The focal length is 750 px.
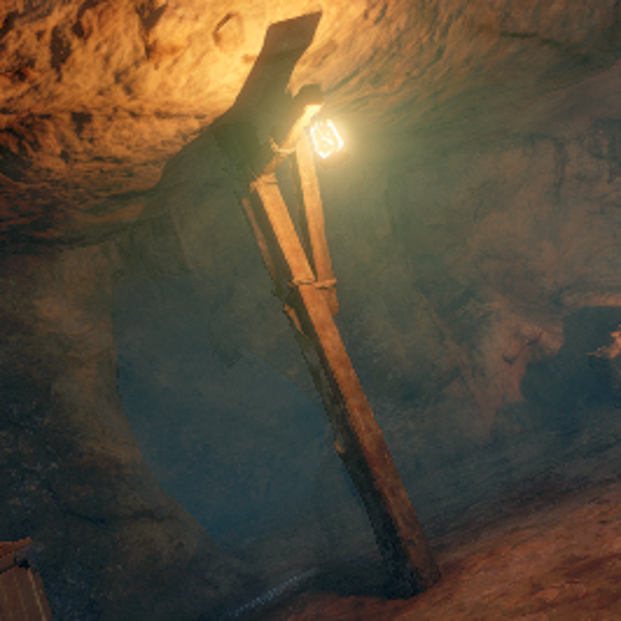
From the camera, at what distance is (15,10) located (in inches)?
174

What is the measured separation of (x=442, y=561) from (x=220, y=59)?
16.5ft

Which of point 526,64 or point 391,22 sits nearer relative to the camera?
point 391,22

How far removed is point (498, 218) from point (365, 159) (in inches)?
180

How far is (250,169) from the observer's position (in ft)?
23.0

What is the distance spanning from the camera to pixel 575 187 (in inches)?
628

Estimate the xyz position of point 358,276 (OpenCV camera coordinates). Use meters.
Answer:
(0.84, -0.63, 13.21)

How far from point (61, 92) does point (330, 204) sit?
745 cm

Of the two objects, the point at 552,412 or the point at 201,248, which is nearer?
the point at 201,248

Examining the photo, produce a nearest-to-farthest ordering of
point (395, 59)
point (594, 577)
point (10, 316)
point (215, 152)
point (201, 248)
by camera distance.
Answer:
1. point (594, 577)
2. point (395, 59)
3. point (215, 152)
4. point (10, 316)
5. point (201, 248)

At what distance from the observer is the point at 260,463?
20.6m

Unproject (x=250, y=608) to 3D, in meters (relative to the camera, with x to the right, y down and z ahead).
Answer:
(-0.67, 3.29, 8.52)

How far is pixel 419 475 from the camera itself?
1278 cm

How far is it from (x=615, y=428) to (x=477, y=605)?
528 centimetres

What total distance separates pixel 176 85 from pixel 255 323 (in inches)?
360

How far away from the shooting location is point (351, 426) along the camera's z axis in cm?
676

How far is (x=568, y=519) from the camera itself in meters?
6.83

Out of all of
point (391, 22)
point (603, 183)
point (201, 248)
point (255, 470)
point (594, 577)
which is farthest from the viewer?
point (255, 470)

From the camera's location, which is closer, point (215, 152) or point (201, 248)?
point (215, 152)

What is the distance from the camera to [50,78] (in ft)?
16.3

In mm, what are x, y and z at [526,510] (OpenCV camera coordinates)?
(2254, 2062, 7962)

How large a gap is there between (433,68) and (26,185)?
15.0 feet

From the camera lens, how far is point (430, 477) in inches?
486
